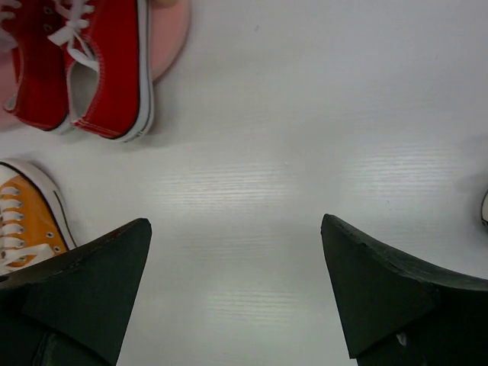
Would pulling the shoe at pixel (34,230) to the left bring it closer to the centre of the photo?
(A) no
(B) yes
A
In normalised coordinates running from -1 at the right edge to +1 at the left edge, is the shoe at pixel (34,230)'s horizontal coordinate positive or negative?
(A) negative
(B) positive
B
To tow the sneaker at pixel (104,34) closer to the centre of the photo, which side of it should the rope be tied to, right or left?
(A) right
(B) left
A
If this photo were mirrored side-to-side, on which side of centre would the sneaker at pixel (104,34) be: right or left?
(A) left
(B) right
B
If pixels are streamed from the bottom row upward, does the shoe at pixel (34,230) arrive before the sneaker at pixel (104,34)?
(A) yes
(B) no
A
